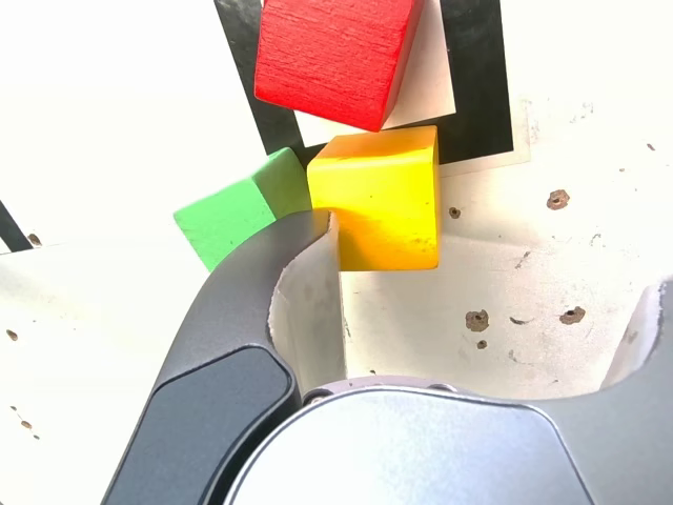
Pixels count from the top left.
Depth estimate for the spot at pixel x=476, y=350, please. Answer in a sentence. The spot at pixel x=476, y=350 lies at roughly 20.0 cm from the camera.
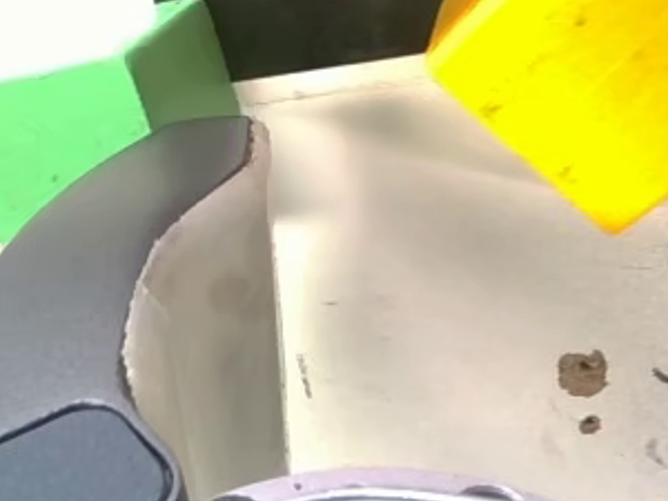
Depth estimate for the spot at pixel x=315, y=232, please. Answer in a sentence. The spot at pixel x=315, y=232 lies at roughly 19.4 cm from the camera.
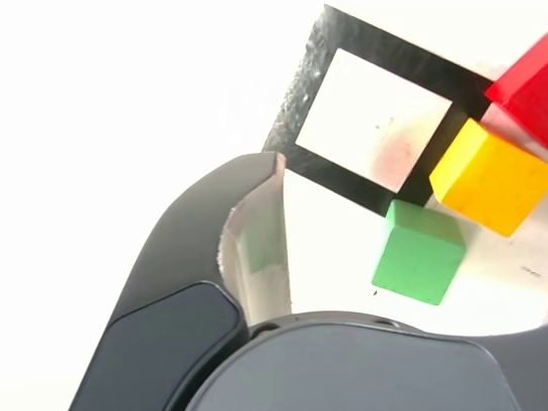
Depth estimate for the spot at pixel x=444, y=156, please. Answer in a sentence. The spot at pixel x=444, y=156 lies at roughly 22.0 cm from the camera.
